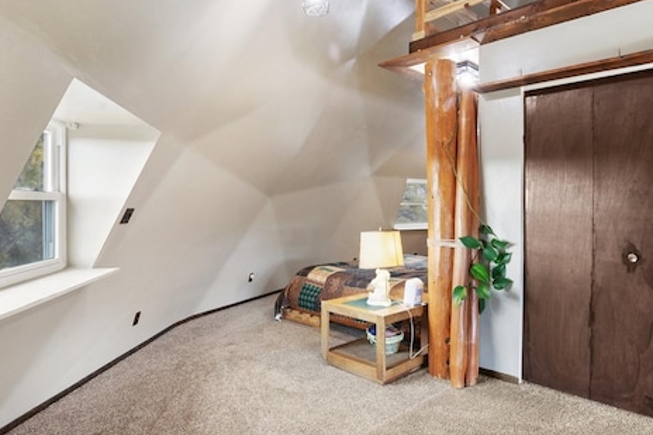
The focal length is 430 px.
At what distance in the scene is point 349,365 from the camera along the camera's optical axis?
312cm

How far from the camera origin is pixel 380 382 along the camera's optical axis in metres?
2.88

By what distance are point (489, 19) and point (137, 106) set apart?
233 centimetres

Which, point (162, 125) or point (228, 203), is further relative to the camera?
point (228, 203)

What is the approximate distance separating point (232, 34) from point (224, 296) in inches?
129

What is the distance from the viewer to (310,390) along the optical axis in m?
2.85

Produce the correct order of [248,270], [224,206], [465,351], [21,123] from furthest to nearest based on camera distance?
[248,270] → [224,206] → [465,351] → [21,123]

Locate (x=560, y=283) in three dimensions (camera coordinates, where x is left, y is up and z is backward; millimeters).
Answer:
(-1498, -424, -2601)

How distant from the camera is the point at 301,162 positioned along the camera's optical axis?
480cm

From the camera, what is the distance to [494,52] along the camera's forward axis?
2.96m

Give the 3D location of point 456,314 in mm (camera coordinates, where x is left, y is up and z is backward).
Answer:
(-894, -666, -2860)

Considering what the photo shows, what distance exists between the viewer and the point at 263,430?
2362mm

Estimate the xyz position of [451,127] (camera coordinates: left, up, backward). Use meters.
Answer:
(-0.88, 0.63, -2.98)

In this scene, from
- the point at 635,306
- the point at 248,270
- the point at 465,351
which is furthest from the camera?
the point at 248,270

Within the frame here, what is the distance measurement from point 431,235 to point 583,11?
1702mm

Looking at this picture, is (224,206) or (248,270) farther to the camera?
(248,270)

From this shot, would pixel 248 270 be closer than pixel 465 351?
No

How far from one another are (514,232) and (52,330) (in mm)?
2899

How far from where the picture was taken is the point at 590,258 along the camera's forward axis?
2.47m

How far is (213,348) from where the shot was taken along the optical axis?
3.79m

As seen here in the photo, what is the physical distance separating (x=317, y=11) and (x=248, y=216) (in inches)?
110

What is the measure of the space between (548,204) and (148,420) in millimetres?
2727

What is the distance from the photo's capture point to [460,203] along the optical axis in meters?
2.92
